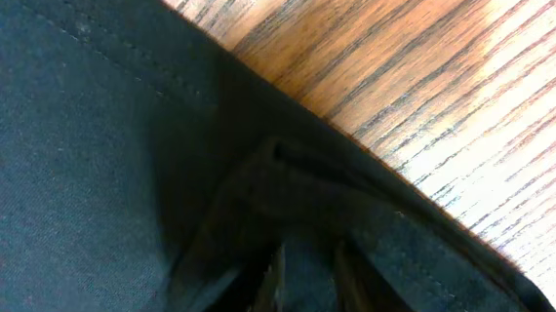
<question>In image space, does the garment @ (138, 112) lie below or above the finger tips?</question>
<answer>Above.</answer>
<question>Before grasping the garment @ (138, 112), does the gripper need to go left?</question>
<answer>Yes.</answer>
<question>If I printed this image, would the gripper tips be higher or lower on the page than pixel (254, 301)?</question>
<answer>Higher.</answer>
